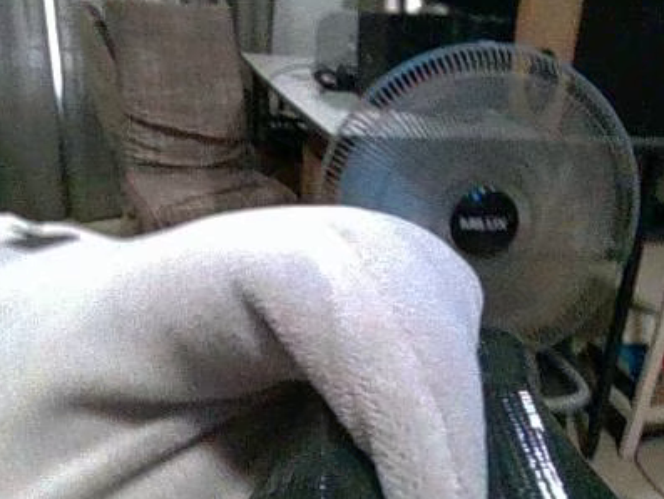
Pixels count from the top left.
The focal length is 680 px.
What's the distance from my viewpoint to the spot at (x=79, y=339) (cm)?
~9.9 centimetres.
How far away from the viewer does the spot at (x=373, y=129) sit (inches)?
~35.1 inches.
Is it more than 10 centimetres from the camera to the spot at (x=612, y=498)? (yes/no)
No.
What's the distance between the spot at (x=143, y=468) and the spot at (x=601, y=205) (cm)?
~91.6 centimetres.
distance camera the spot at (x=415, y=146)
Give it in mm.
~887 millimetres.
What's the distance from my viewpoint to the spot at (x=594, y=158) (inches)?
~35.8 inches.
